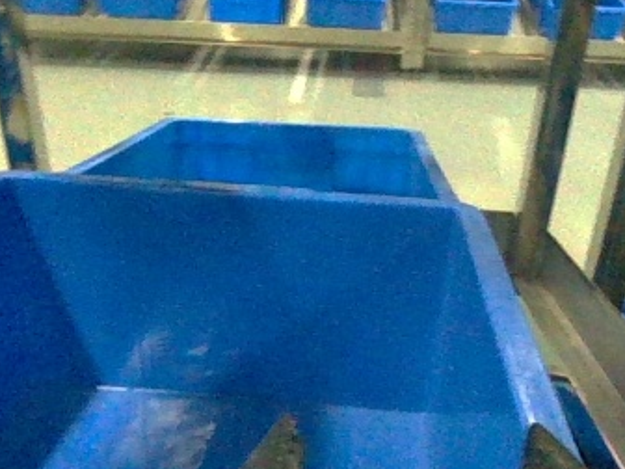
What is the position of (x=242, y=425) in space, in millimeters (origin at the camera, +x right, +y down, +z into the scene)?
(-51, 142, 552)

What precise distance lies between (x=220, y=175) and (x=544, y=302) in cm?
43.1

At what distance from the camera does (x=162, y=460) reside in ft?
1.679

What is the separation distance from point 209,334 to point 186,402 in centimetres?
5.7

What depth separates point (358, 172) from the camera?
95.7 cm

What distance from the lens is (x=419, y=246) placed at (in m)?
0.531

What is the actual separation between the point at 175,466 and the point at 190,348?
0.331 ft

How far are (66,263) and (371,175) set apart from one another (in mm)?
474

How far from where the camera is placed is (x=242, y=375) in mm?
580

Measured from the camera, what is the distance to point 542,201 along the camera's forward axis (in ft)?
3.058

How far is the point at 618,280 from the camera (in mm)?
934

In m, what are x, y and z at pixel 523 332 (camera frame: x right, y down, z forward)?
(0.097, 0.045, 0.339)

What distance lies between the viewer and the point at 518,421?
276 mm

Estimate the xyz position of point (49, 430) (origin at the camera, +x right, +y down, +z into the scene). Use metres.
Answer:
(-0.189, 0.142, 0.539)

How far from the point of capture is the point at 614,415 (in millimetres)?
626

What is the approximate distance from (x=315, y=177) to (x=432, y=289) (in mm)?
448

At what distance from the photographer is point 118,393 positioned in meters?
0.590

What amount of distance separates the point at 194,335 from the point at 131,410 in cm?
7.3
